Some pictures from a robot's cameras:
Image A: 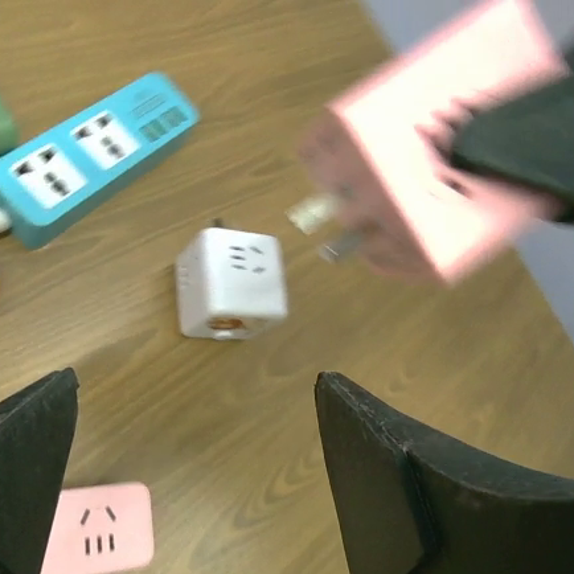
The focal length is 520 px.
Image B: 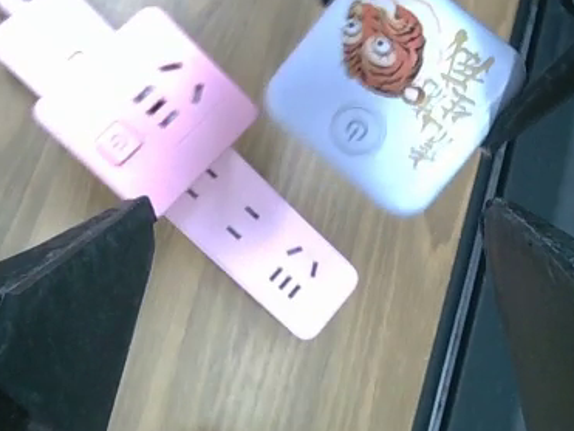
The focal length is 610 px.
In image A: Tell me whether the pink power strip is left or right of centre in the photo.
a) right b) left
b) left
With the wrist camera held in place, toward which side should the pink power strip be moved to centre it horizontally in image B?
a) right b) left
a) right
